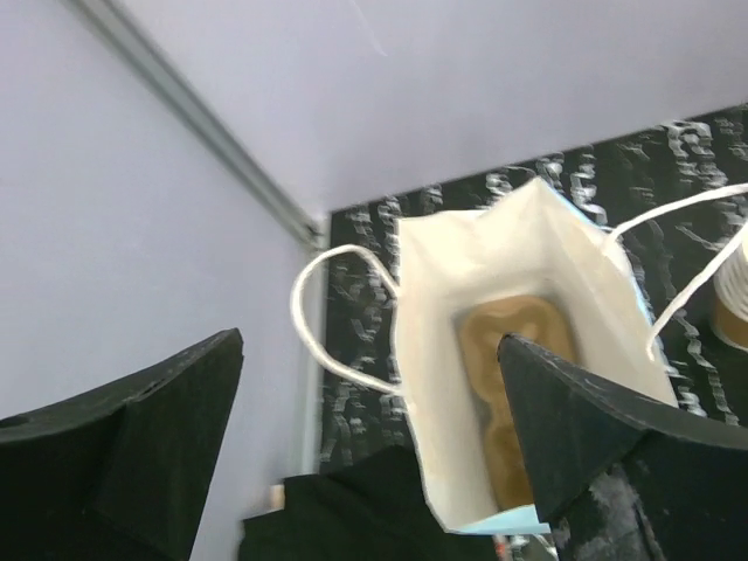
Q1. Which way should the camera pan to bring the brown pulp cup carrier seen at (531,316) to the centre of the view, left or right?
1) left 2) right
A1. 2

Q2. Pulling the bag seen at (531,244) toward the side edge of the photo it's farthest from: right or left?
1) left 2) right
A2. 1

